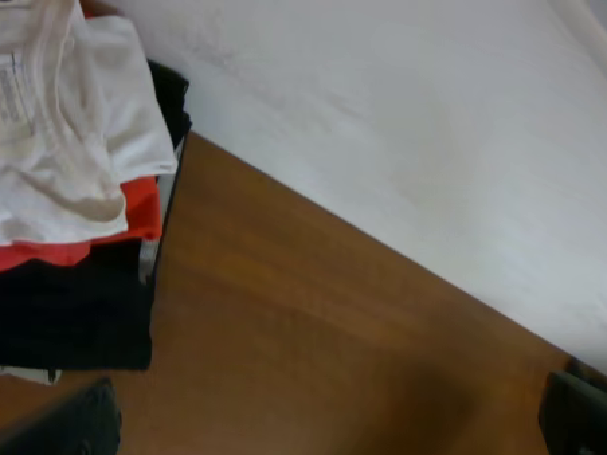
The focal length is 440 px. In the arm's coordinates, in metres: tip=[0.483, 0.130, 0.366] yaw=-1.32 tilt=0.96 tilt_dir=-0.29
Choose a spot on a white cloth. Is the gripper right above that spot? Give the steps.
White cloth: pixel (34, 128)
Going straight down, the gripper lands at: (75, 387)
Offset right in the image ≈ -0.071 m
Offset up in the image ≈ 0.166 m
Image right, in the arm's axes = (cos(yaw), sin(yaw)) = (cos(-1.32), sin(-1.32)) = (0.248, -0.969)
Image up, in the arm's axes = (-sin(yaw), cos(yaw)) = (0.969, 0.248)
Move = offset right × image right + offset up × image up = -0.071 × (0.248, -0.969) + 0.166 × (0.969, 0.248) = (0.143, 0.110) m
New position = tip + move = (0.483, 0.130) + (0.143, 0.110) = (0.626, 0.240) m
Length of the move = √(0.143² + 0.110²) = 0.180 m
Lined up (within 0.02 m)? 0.180 ≥ 0.02, so no
